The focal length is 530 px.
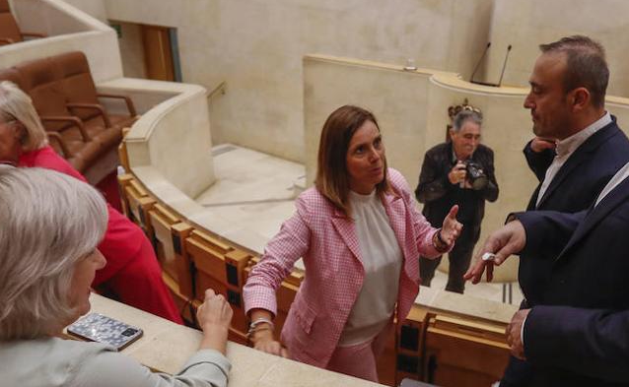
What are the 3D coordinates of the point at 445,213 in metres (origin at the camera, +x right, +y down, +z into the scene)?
(0.85, 0.13, 3.34)

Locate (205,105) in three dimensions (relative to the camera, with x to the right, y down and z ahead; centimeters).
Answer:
(-124, -102, 665)

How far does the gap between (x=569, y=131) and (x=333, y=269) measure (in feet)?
2.91

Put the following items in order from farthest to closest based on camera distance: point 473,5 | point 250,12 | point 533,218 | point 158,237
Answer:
point 250,12 > point 473,5 > point 158,237 > point 533,218

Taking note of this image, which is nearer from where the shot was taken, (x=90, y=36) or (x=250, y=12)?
(x=90, y=36)

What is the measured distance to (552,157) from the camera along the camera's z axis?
224 cm

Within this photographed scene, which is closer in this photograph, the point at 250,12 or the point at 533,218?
the point at 533,218

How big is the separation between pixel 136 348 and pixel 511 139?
3.80 metres

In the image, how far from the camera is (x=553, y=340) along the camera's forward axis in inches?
37.9

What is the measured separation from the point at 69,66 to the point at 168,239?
384 cm

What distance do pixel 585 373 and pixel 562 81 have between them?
3.32 feet

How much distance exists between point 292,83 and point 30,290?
24.7 feet

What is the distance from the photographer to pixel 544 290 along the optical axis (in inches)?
51.2

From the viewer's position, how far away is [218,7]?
8825 millimetres

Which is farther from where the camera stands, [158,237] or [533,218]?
[158,237]

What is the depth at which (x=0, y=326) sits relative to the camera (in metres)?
0.93

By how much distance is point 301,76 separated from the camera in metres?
8.17

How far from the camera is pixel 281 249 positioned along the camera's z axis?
5.53ft

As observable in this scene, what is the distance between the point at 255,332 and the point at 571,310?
862 mm

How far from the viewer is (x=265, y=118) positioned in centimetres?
879

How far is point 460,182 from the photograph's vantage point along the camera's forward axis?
302 centimetres

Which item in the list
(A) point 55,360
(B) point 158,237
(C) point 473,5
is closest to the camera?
(A) point 55,360

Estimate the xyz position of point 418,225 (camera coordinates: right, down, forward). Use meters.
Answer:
(0.39, 0.12, 1.90)
